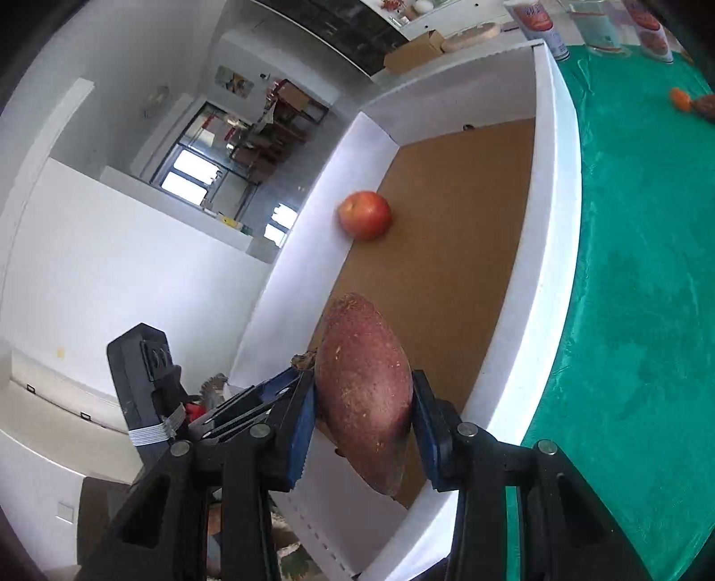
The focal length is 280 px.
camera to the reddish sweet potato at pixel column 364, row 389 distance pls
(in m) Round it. Roughly 0.09 m from the viewpoint.
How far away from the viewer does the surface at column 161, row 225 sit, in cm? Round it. About 143 cm.
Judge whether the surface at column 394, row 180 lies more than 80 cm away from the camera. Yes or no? no
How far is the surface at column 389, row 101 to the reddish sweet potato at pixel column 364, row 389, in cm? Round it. 40 cm or so.
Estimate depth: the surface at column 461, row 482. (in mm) 65 mm, roughly.
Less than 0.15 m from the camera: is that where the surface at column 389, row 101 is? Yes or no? no
